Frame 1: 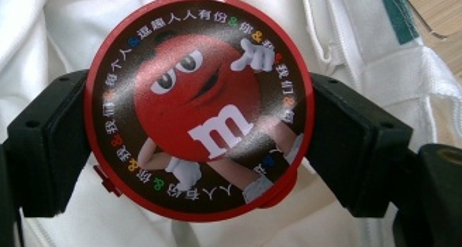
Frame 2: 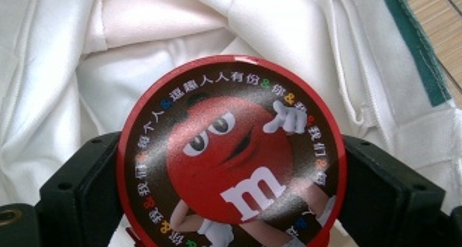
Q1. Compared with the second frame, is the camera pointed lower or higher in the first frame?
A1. lower

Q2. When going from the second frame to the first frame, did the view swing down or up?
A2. down

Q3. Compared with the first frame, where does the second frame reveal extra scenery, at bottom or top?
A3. top

